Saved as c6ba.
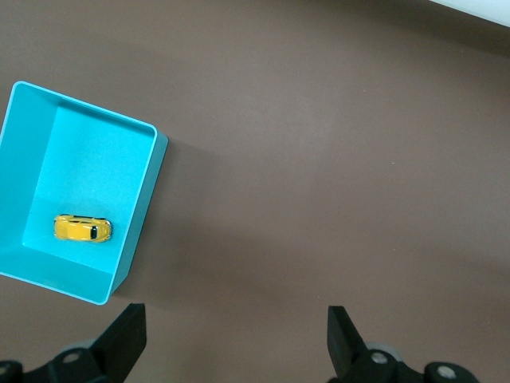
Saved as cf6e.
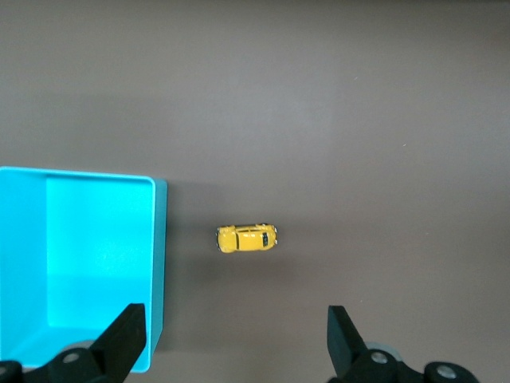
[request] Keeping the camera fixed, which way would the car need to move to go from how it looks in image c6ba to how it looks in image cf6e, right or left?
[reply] right
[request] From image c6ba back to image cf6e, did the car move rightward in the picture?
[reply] yes
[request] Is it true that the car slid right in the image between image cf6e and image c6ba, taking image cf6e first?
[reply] no
